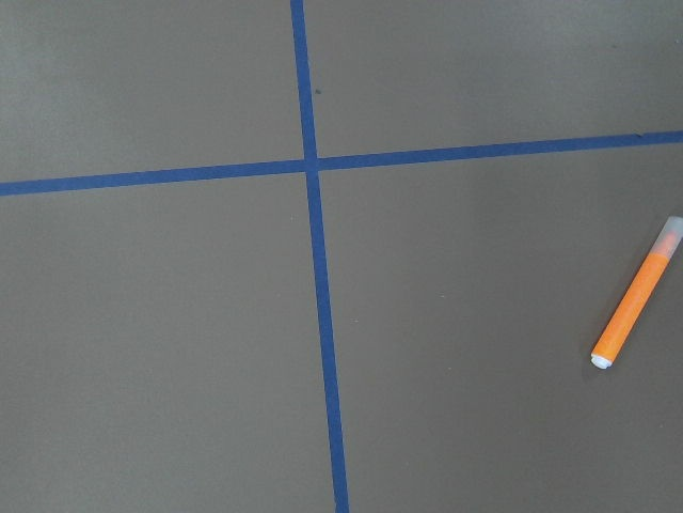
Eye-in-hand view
From where this photo was taken, how far away is the surface at 72,295, in m? Format: JSON
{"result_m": 0.376}

Tell me the distance from the viewpoint to the surface at 413,471. In m, please. Format: JSON
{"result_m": 0.373}

What is the distance between the camera and the surface at 305,156, in m? Format: JSON
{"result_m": 0.392}

